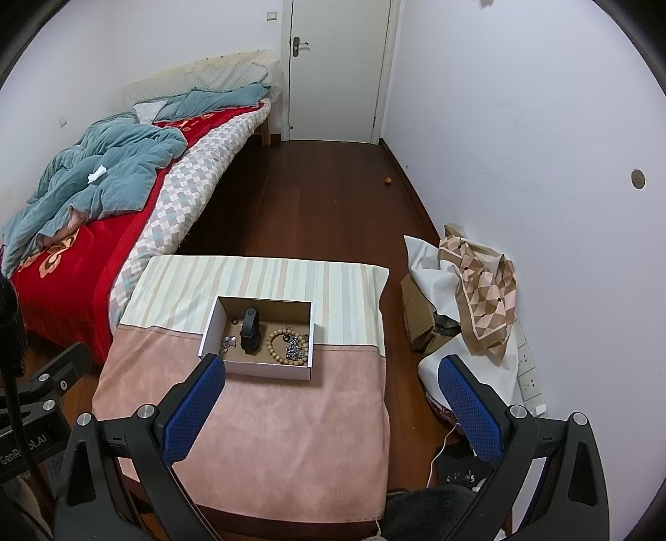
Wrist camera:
### Distance from the brown carton at 416,316 to the spot at pixel 168,243? Measure in m. Tell me briefly.
Looks like 0.815 meters.

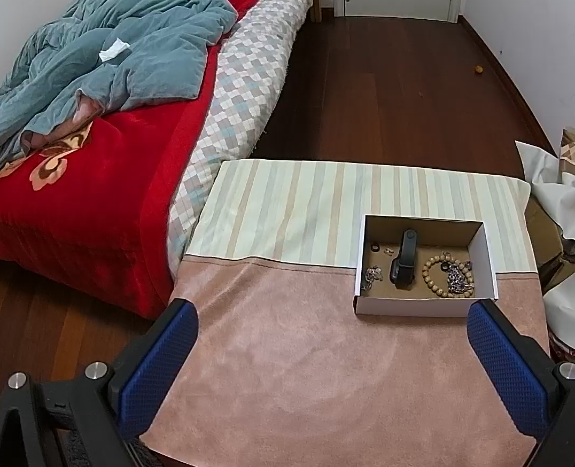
### Distance from the table at 307,382 to the white cardboard box at 422,306? Measure in m. Tell me briefly.
Looks like 0.170 meters.

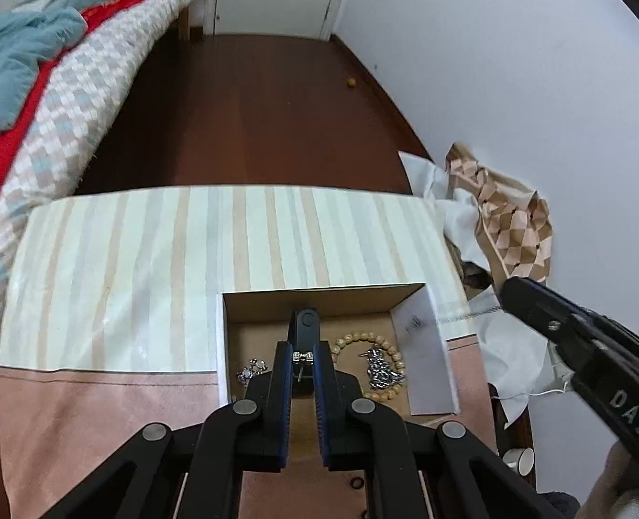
### Distance from the spot at pixel 237,276 to the small silver stud earring at 304,357? Measure in m. Tell me briefly.
Looks like 0.111 meters.

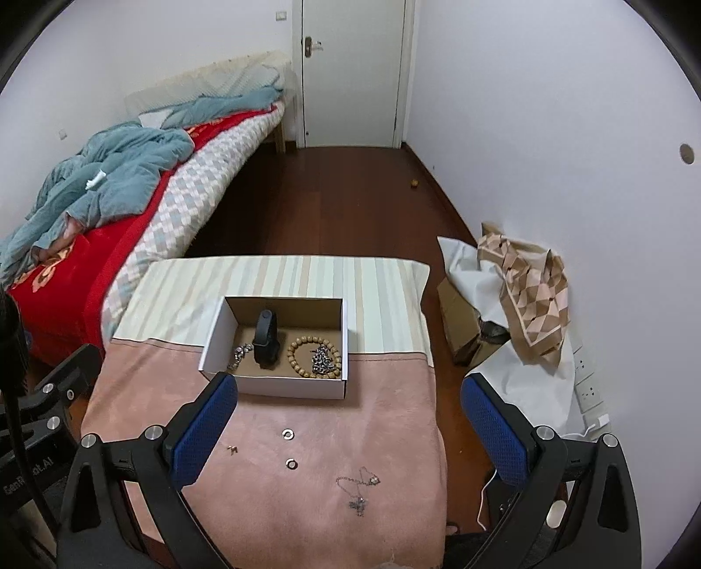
### Distance from the pink cloth at 373,416 to the tiny earring at 232,448? Measure in m. Tell me briefly.
Looks like 0.185 meters.

